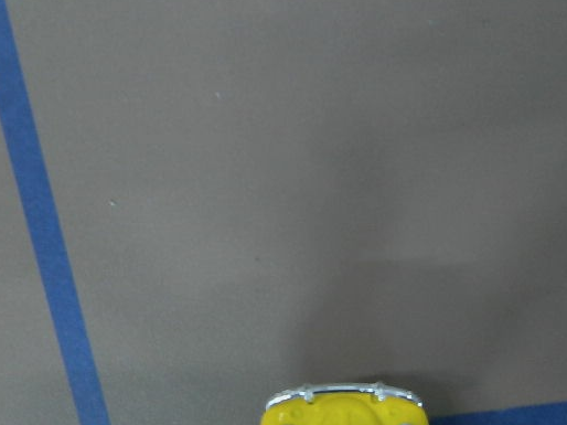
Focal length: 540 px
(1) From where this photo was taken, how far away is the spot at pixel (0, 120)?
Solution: About 178 mm from the camera.
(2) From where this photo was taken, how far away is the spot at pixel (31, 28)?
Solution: About 169 mm from the camera.
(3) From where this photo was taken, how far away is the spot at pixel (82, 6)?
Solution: About 165 mm from the camera.
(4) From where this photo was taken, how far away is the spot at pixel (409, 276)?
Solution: About 169 mm from the camera.
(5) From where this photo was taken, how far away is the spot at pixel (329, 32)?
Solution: About 155 mm from the camera.
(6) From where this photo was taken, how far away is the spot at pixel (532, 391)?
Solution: About 171 mm from the camera.
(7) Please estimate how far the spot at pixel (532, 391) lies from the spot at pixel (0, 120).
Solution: The distance is about 191 mm.
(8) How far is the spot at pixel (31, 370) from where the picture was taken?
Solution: 199 mm, roughly.
